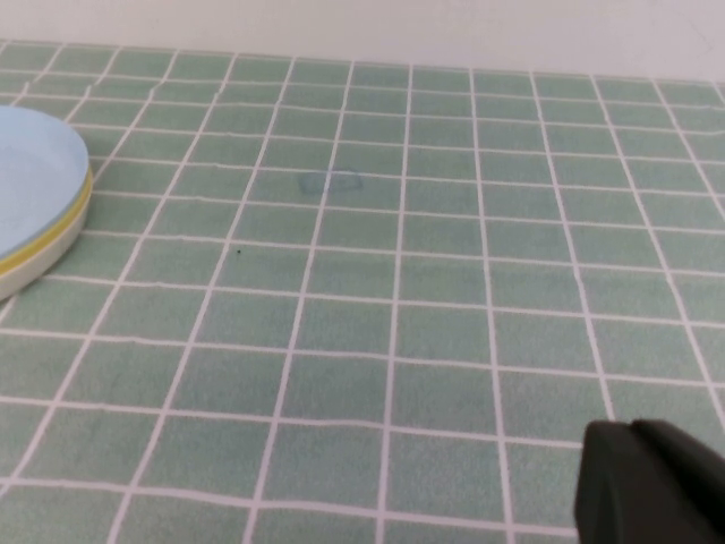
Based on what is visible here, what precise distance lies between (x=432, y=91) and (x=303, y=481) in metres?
0.355

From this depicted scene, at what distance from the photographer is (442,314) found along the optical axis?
0.350 meters

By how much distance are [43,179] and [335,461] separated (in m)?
0.256

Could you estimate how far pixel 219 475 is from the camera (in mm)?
276

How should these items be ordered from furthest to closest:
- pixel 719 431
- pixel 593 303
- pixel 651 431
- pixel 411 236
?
pixel 411 236
pixel 593 303
pixel 719 431
pixel 651 431

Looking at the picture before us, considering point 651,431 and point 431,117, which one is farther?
point 431,117

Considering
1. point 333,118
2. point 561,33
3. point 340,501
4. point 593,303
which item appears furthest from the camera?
point 561,33

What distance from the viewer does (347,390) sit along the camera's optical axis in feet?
1.018

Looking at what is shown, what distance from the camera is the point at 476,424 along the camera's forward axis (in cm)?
30.0

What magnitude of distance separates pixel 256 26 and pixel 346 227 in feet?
0.806

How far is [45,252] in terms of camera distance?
0.345 m

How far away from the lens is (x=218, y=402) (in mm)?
303

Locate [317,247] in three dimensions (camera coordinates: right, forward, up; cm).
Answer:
(-2.0, 38.6, 1.8)

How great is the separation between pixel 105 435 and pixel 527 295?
0.217 m

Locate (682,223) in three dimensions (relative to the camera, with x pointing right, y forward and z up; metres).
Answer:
(0.198, 0.415, 0.034)

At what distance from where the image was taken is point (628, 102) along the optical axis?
1.735 feet

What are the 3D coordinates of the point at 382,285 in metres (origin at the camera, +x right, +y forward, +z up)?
(0.016, 0.365, -0.003)

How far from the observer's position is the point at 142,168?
442 mm

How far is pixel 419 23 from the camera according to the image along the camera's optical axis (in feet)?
1.793

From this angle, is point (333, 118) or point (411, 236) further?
point (333, 118)

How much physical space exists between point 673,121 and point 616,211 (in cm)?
13.5

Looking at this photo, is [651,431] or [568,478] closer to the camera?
[651,431]

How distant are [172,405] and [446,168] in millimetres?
245
